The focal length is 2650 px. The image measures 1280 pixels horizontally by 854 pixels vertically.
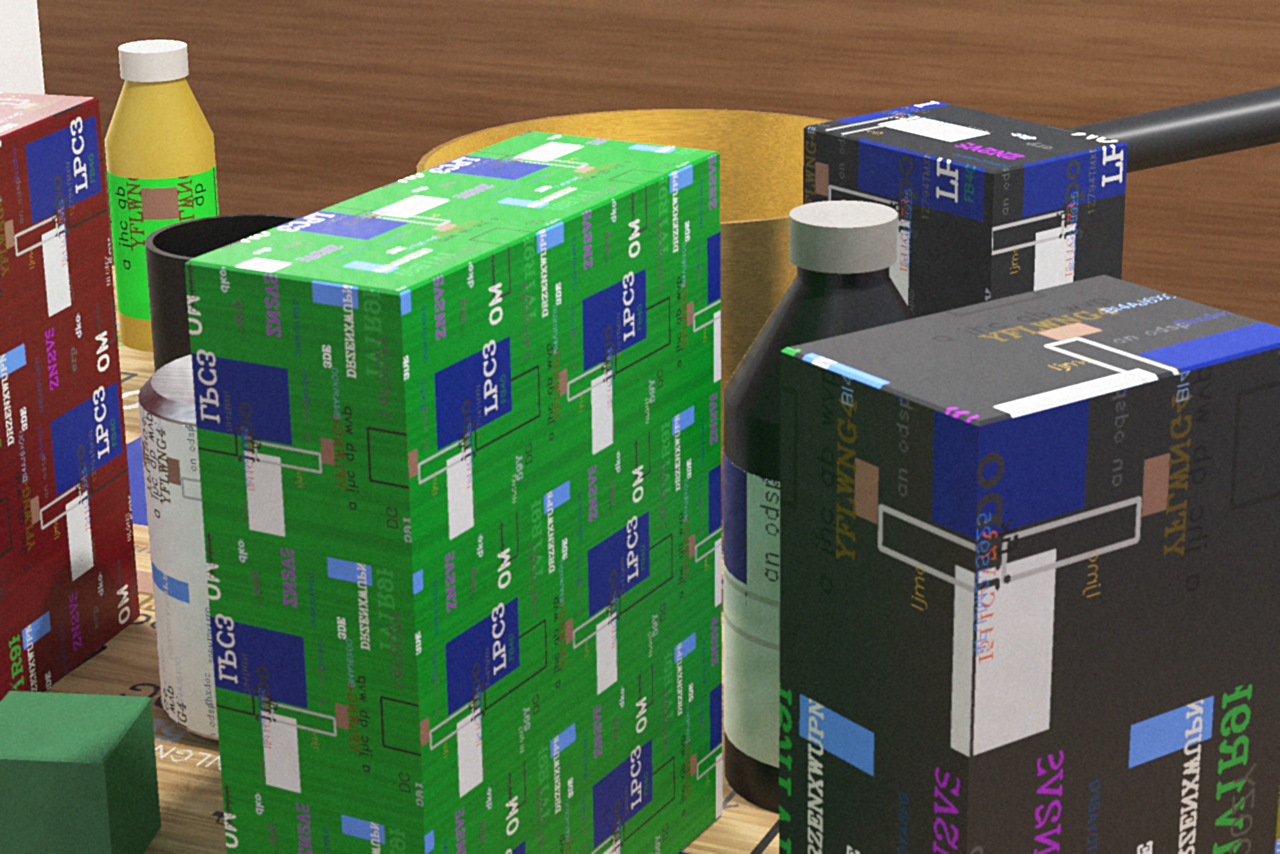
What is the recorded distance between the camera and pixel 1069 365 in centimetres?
58.0

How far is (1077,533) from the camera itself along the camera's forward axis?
571 millimetres

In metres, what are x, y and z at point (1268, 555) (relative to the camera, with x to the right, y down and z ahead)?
(0.145, 0.030, 0.611)

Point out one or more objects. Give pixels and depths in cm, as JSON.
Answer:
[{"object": "bottle", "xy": [154, 169], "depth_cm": 117.8}]

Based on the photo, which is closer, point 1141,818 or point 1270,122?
point 1141,818

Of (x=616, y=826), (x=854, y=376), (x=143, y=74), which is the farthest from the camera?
(x=143, y=74)

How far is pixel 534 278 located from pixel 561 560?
76mm

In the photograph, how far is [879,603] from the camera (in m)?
0.584

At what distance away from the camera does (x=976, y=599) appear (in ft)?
1.830

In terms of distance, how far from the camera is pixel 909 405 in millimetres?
562

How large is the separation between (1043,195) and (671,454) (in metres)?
0.183

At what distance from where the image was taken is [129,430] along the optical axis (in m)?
1.102

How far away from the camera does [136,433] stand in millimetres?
1098

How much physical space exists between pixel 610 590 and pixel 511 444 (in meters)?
0.071

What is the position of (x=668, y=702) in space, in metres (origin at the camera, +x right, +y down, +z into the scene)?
(0.008, 0.075, 0.725)

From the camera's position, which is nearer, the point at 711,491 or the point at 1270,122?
the point at 711,491

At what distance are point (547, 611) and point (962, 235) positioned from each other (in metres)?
0.231

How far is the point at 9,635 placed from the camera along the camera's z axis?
2.721ft
